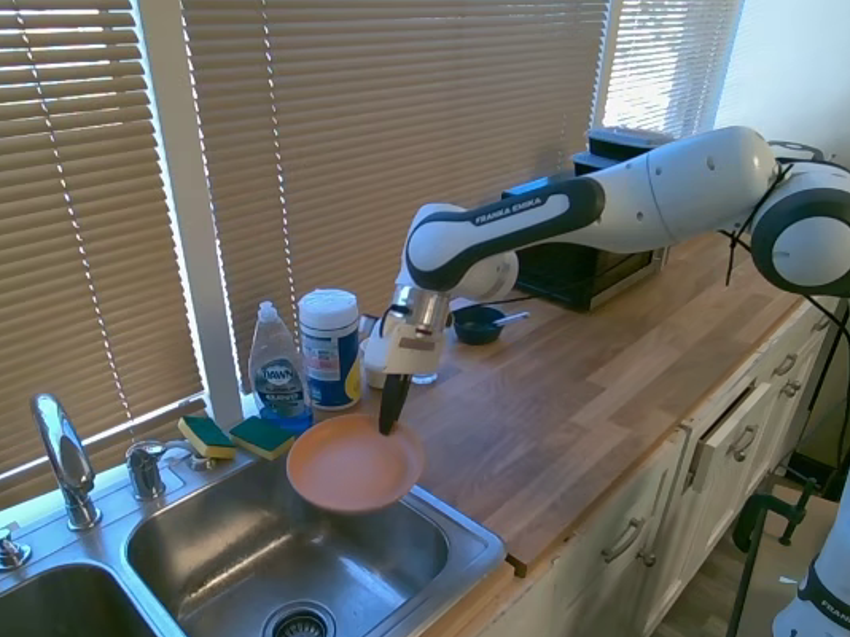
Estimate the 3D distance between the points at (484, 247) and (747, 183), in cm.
28.3
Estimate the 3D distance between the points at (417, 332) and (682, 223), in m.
0.382
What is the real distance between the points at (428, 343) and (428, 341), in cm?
0.3
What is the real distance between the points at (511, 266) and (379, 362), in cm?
22.6
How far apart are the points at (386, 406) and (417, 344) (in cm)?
10.7
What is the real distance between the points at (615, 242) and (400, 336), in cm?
31.4
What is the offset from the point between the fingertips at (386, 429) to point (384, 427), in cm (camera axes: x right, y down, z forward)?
-0.3, -0.3, -0.7
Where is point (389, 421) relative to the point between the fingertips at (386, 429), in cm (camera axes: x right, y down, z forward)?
0.5, -1.4, -1.4
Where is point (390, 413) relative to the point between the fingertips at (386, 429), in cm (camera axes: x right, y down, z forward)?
0.7, -2.6, -1.7
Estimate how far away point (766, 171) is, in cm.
67.1
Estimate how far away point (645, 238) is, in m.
0.740
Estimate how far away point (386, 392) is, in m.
0.980
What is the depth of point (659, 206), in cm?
72.5
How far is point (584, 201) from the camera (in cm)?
72.5
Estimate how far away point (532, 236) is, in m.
0.753
